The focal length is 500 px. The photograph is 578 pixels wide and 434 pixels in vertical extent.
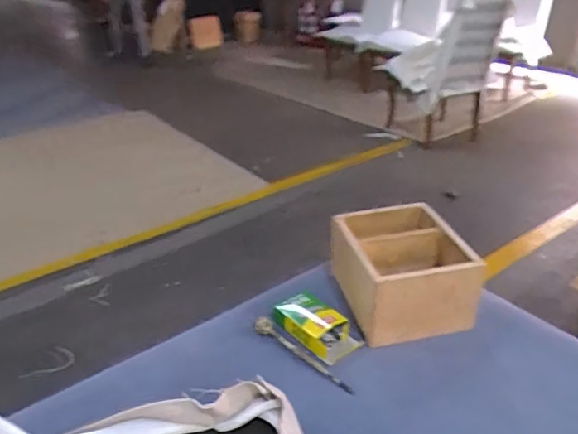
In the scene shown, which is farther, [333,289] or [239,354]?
[333,289]

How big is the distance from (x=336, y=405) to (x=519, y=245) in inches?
82.37

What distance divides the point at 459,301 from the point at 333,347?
0.699ft

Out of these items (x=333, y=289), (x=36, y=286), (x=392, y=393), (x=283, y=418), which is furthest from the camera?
(x=36, y=286)

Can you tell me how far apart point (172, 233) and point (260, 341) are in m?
1.87

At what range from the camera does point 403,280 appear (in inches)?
30.49

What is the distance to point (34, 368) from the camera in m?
1.91

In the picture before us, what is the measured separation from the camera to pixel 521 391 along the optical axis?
2.381 ft

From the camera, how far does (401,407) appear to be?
2.327ft

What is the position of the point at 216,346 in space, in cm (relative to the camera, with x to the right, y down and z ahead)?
(-12.2, 21.9, 84.8)

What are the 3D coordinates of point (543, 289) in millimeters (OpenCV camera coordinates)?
(1064, 303, 2100)

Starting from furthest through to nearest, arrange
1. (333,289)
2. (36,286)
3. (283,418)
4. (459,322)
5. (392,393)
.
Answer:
(36,286) → (333,289) → (459,322) → (392,393) → (283,418)

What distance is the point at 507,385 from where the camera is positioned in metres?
0.73

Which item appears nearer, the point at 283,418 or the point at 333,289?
the point at 283,418

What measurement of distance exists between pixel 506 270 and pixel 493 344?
155.3cm

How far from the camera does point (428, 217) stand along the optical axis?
0.94m

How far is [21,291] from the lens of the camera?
2190mm

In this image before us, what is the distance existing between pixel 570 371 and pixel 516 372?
7.8cm

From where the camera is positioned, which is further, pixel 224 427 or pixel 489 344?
pixel 489 344

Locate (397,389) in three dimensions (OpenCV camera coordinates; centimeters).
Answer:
(15.7, 25.1, 73.0)

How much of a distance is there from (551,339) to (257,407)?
0.48m

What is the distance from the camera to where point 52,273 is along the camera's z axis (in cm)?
225.5

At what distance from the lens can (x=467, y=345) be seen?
798mm
